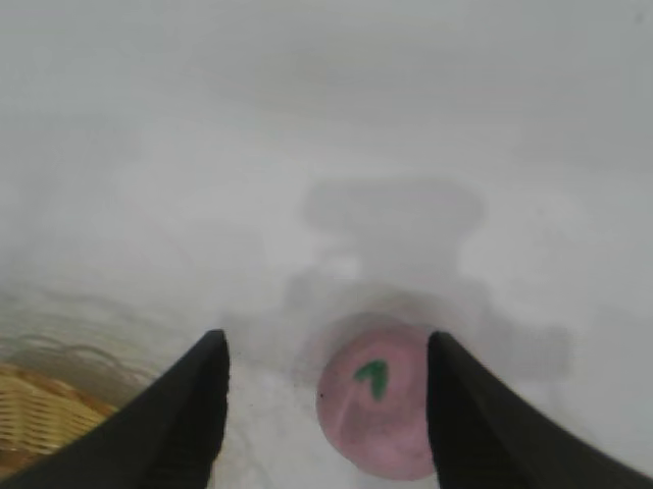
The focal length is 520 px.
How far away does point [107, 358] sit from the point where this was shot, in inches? The camera is 10.1in from point [107, 358].
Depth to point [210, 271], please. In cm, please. 25.3cm or so.
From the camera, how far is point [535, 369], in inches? I'd estimate 9.1in.
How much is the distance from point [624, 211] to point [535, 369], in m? That's roughly 0.079m.
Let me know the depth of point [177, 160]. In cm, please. It's about 25.8cm away.
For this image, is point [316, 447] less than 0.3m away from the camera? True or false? true
